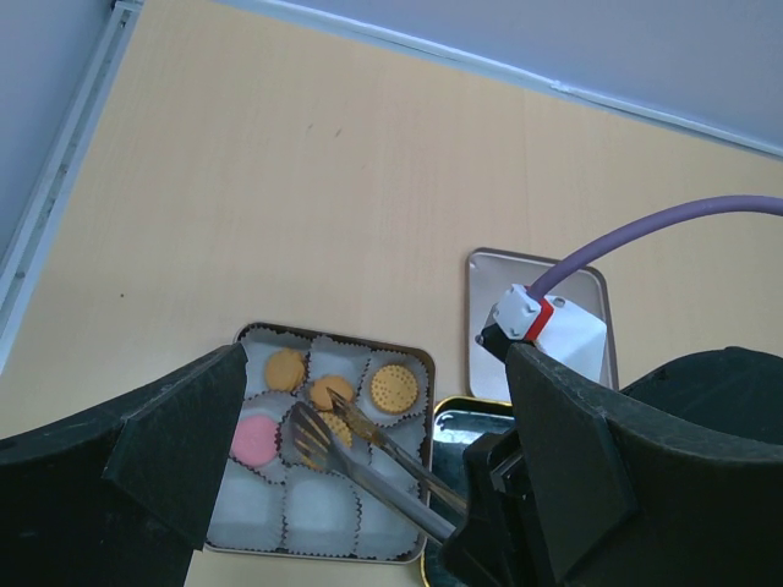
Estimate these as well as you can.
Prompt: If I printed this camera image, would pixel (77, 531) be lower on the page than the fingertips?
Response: Yes.

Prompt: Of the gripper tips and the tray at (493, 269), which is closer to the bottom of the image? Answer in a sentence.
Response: The gripper tips are nearer the bottom of the image than the tray at (493, 269).

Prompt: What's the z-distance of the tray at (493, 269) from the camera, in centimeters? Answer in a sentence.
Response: I'd say 55.7 cm.

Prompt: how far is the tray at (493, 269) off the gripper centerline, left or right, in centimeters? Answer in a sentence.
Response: It's 12.1 cm to the right.

